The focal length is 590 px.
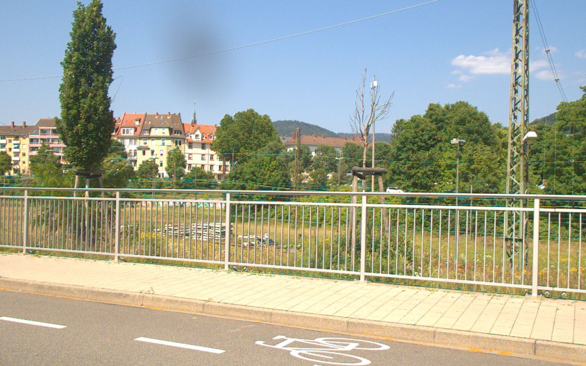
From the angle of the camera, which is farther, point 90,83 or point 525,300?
point 90,83

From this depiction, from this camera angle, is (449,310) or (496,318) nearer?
(496,318)

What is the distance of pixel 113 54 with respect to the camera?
14139mm

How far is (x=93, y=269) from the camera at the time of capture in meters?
10.3

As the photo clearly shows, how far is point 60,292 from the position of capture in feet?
28.8

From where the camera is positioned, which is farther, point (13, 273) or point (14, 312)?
point (13, 273)

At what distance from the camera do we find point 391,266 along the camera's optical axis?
32.6 ft

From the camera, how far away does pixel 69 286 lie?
8794 mm

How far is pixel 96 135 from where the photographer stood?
13.8 meters

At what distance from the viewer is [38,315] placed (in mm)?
7339

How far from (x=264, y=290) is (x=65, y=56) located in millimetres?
8406

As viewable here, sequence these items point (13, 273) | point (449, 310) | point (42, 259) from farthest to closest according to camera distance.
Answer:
point (42, 259)
point (13, 273)
point (449, 310)

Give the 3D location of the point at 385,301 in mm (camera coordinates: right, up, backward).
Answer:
(1178, -1441, -7533)

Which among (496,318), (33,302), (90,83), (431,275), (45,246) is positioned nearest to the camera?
(496,318)

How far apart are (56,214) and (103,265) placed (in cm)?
204

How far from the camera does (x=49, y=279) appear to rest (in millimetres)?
9385

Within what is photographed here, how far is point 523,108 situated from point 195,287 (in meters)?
16.9

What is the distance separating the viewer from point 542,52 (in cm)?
2118

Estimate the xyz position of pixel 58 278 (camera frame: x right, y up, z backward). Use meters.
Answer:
(-3.66, -1.42, -9.29)

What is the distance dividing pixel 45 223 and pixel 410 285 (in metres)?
9.76

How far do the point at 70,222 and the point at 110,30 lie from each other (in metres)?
4.42

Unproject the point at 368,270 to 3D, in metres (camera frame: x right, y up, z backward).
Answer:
(1.25, -1.39, -9.80)

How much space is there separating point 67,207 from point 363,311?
943cm
